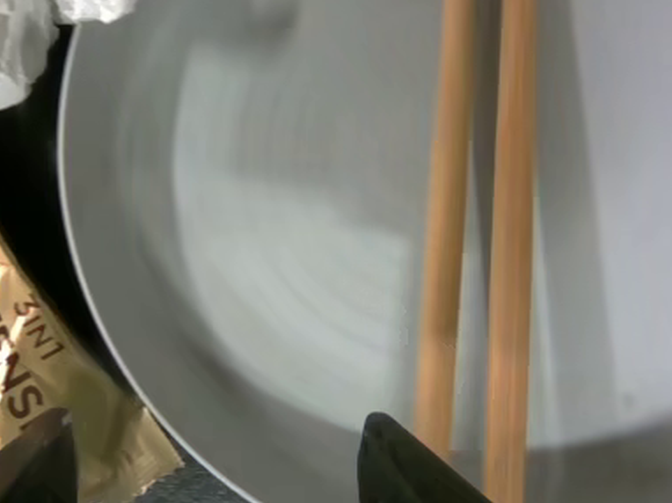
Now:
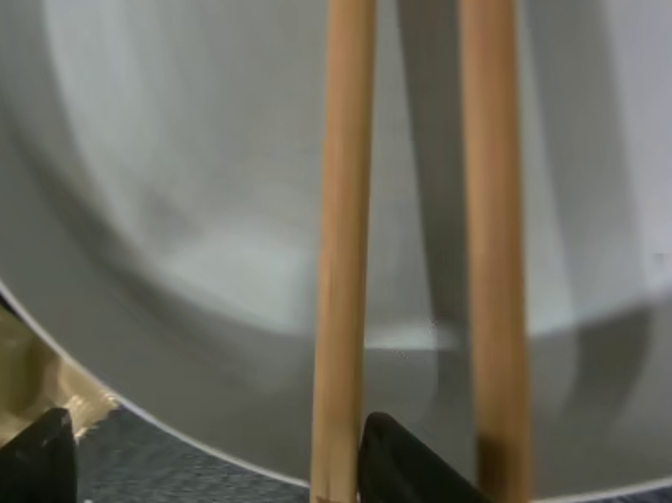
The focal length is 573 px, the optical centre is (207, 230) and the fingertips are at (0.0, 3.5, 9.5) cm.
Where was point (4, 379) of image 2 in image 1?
[95, 429]
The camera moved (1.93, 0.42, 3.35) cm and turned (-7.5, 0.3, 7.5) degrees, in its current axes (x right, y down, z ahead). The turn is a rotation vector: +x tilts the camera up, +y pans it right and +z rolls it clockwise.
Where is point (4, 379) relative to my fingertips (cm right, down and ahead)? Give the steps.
Match in image 1: (95, 429)
Lens distortion: small
Without the rotation = (95, 429) rotated by (7.5, -0.3, -7.5) degrees = (117, 361)
Shift in x = 117 - 4 = 113 px
Pixels from centre = 117 - 207 = -90 px
Depth = (focal length * move right - pixels from centre * move ahead) / shift = (573 * 1.93 - (-90) * 3.35) / 113 = (1105.89 - (-301.5)) / 113 = 1407.39 / 113 = 12.5 cm
Right of the camera = (x - centre x) * depth / focal length = (4 - 207) * 12.5 / 573 = -4.4 cm
Down from the camera = (y - centre y) * depth / focal length = (379 - 230) * 12.5 / 573 = 3.3 cm
From the fingertips = (right, down, depth) - fingertips = (-4.4, 3.3, 12.5) - (0.0, 3.5, 9.5) = (-4.4, -0.2, 3.0) cm
Between the fingers? no
